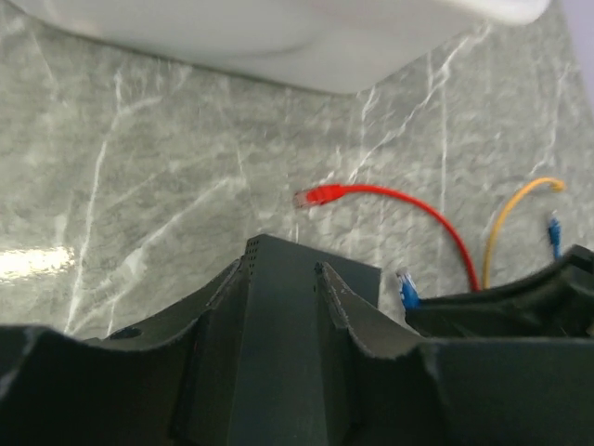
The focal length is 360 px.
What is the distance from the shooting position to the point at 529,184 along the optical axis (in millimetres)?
447

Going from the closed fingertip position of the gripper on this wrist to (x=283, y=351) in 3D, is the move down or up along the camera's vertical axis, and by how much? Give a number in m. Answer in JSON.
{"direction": "down", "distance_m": 0.060}

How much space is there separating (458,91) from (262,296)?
1.114 feet

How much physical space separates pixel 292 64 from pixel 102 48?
12.2 centimetres

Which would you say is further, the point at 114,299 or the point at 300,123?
the point at 300,123

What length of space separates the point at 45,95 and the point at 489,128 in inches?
17.13

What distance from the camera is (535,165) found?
0.46m

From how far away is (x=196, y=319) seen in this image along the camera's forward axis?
0.09 meters

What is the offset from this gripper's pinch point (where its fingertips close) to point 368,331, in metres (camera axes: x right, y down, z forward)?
(0.022, 0.005, -0.071)

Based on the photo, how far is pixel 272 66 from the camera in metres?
0.25

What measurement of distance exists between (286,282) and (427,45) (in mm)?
180

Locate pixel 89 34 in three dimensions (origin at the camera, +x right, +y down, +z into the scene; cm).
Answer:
(-12.3, -11.3, 21.4)

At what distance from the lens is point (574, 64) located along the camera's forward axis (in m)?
0.59

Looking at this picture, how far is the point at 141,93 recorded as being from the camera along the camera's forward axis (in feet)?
0.76

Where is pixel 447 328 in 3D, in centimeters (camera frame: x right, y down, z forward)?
(10.9, 7.4, 26.0)

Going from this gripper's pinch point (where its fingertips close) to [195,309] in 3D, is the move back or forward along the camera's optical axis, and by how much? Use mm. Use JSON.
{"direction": "back", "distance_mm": 58}

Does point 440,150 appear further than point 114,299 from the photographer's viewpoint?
Yes

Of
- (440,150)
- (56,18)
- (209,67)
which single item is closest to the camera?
(56,18)

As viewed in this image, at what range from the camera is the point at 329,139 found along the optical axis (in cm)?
30.2

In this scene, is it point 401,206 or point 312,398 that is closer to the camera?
point 312,398

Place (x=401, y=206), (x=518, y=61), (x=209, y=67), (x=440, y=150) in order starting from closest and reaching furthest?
1. (x=209, y=67)
2. (x=401, y=206)
3. (x=440, y=150)
4. (x=518, y=61)

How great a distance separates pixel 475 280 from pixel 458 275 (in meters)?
0.02

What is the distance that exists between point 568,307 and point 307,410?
0.521 ft

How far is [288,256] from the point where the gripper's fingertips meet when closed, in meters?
0.09

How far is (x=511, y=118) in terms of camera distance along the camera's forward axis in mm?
457

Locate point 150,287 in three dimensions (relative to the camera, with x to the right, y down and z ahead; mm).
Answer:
(-86, 37, 214)

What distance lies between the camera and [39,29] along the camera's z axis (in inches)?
8.30
